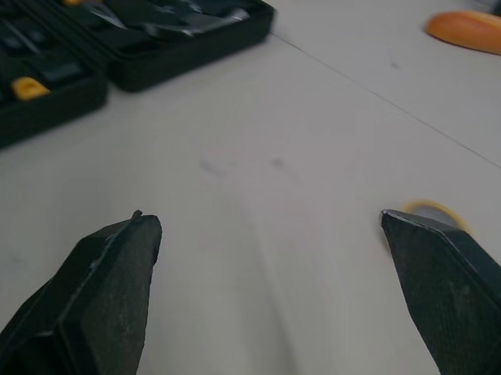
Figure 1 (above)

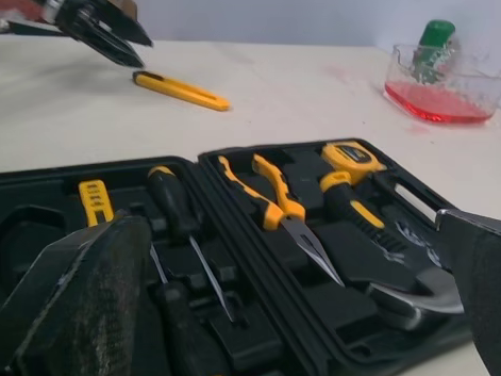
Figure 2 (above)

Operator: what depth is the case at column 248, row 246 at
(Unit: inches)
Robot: about 10.7 inches
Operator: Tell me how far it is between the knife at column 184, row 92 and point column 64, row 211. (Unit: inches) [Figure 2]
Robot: about 11.1 inches
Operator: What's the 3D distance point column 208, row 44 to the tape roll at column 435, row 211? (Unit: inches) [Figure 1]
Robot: about 9.2 inches
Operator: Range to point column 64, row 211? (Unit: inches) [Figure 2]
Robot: about 11.4 inches
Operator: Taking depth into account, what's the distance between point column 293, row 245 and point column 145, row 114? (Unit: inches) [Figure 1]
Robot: about 5.8 inches
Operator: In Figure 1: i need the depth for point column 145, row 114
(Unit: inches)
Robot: about 9.6 inches
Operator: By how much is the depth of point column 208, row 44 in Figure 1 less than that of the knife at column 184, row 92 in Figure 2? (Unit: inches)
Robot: 9.5 inches
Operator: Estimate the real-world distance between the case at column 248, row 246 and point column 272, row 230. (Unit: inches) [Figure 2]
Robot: about 1.1 inches
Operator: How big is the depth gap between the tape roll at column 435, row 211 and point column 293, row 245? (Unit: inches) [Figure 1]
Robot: about 1.1 inches
